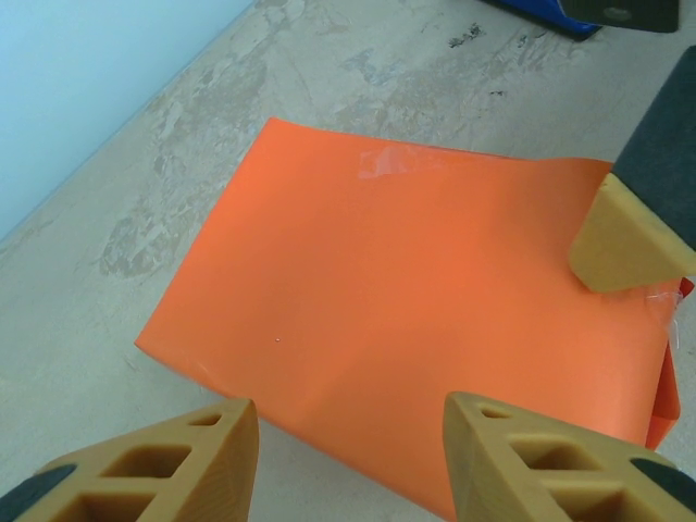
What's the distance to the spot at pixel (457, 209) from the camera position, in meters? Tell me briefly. The spot at pixel (457, 209) is at a depth of 0.191 meters.
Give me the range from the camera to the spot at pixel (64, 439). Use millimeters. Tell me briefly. The spot at pixel (64, 439) has a depth from the camera of 287 millimeters.
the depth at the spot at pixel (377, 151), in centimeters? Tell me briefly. Along the camera's viewing axis, the spot at pixel (377, 151) is 22.1 centimeters out.
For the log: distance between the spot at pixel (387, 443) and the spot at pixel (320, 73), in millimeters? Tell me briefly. The distance from the spot at pixel (387, 443) to the spot at pixel (320, 73) is 332 millimeters.
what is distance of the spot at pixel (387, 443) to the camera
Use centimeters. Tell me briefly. Relative to the camera, the spot at pixel (387, 443) sits at a depth of 15.5 centimeters.
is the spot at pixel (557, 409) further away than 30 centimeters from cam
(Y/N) N.
